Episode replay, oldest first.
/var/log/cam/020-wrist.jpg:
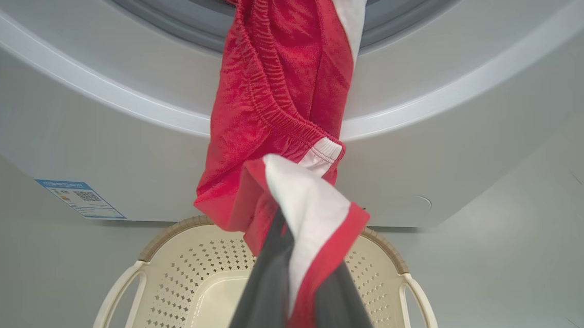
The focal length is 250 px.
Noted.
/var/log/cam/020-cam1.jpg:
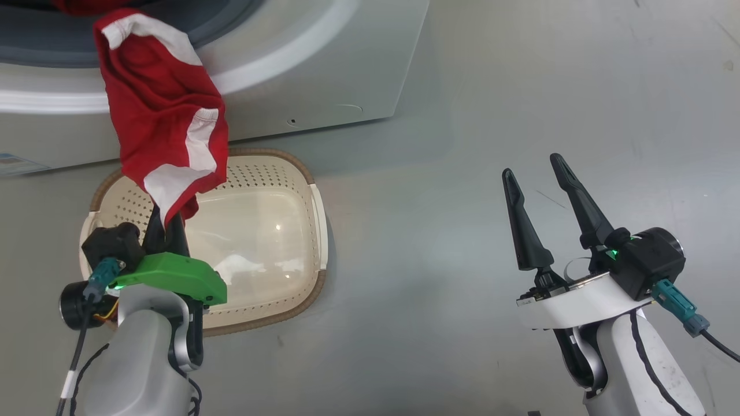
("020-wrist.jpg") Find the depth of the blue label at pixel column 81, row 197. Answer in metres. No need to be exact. 0.33 m, roughly.
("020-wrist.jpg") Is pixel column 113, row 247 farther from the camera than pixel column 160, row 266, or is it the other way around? Pixel column 113, row 247 is the farther one.
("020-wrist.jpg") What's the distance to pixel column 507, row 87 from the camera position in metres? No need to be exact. Around 0.19 m.
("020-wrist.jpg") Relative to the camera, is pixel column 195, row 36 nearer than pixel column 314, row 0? no
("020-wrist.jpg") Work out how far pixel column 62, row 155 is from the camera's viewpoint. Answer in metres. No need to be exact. 0.26 m, roughly.
